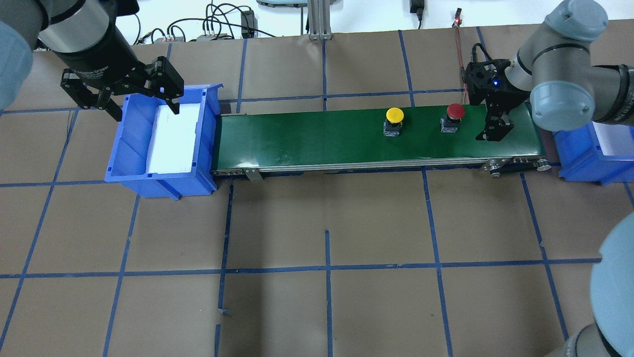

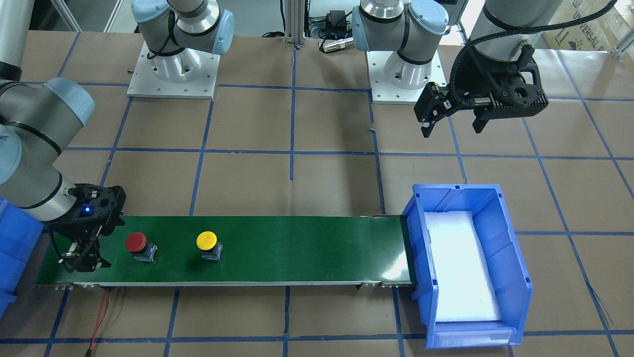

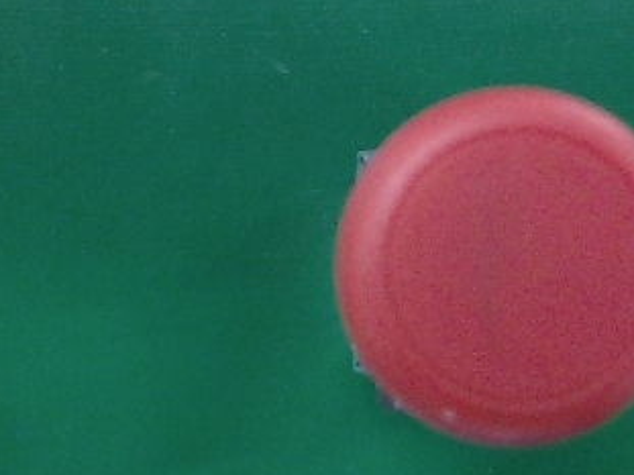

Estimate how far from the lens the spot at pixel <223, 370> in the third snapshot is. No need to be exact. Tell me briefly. 16 centimeters.
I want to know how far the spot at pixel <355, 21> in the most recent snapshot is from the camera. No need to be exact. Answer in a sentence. Its depth is about 17 centimeters.
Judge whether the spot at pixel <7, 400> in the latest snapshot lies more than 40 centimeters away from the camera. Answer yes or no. no
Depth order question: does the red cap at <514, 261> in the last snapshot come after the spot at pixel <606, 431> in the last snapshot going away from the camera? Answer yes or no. no
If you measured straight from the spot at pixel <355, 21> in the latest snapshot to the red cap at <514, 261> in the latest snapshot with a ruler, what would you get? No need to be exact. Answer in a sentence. It comes to 5 centimeters.
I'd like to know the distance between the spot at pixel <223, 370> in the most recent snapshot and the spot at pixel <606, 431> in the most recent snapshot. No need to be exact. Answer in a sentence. It comes to 7 centimeters.
